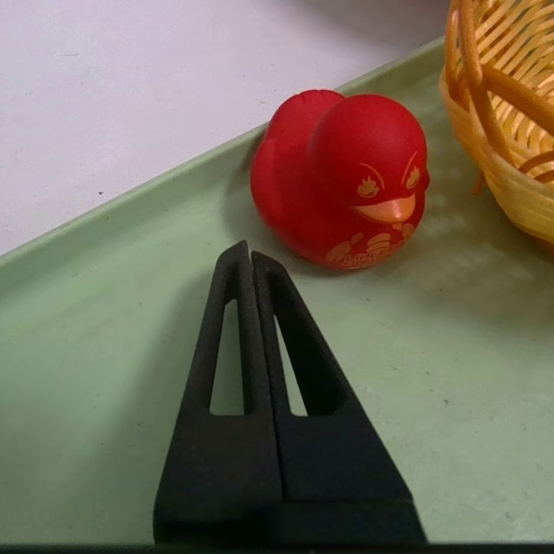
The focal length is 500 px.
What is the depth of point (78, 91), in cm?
18.4
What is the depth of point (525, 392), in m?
0.115
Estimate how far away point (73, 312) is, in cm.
13.2
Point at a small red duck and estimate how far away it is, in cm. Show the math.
Position in the image: (339, 179)
Edge pixels: (331, 267), (347, 97)
Size in pixels = sqrt((347 - 331)^2 + (267 - 97)^2) = 171 px
Actual size: about 4.0 cm
Distance from the camera = focal length * actual size / size in pixels = 500 * 4.0 / 171 = 11.7 cm
